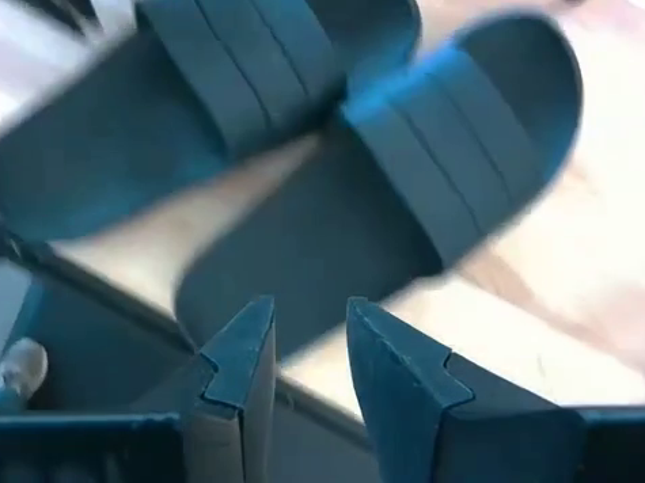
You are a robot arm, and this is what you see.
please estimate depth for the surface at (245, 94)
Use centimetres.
20.3
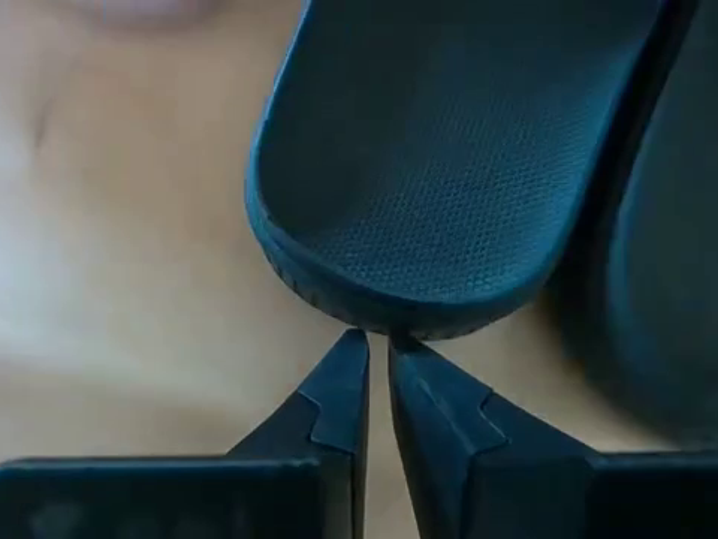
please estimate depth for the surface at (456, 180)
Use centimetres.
11.5
